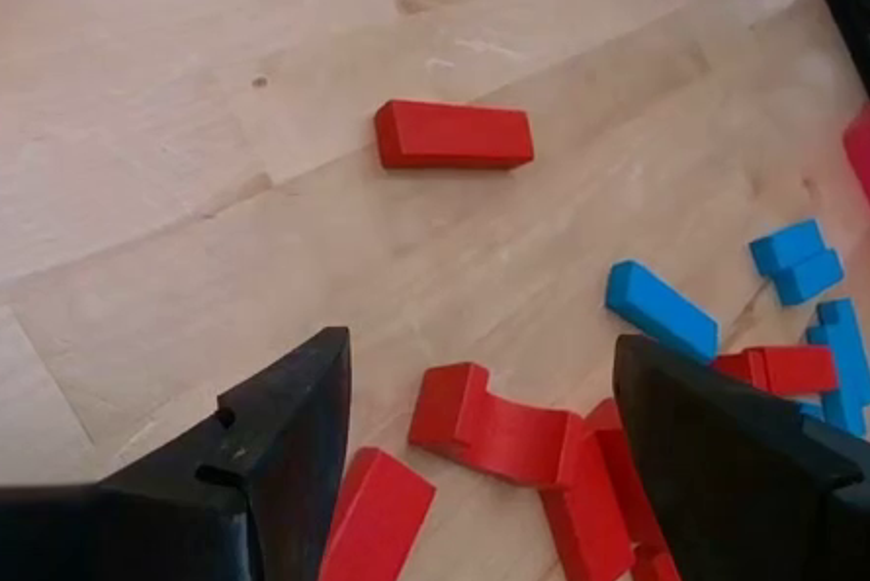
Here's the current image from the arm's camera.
From the camera's view, which side of the long red block near (513, 439) faces away from the blue block near (644, 298), right or left, so a sideways reach there won't hit the blue block near (644, 298)?
left
If the image is revealed gradually from the bottom up, which of the long red block near (513, 439) or the blue block near (644, 298) appears first?
the long red block
